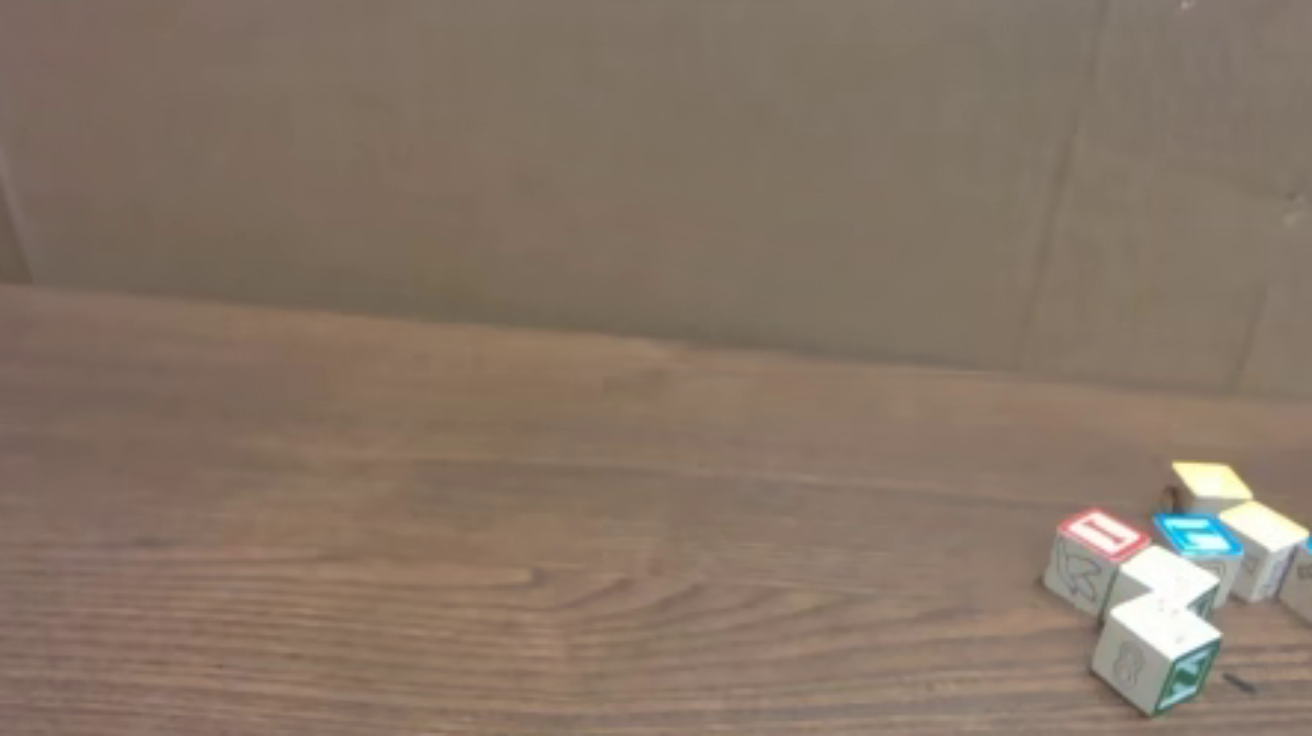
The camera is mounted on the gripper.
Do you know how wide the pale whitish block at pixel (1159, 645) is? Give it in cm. 4.0 centimetres
